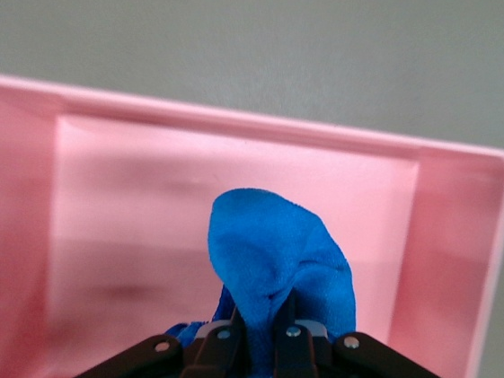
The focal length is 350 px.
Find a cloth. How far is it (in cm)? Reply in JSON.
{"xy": [272, 247], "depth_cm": 13.5}
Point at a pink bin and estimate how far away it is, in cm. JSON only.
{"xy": [112, 178], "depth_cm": 26.8}
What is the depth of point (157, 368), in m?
0.102
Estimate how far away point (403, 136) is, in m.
0.307
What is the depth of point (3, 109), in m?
0.204
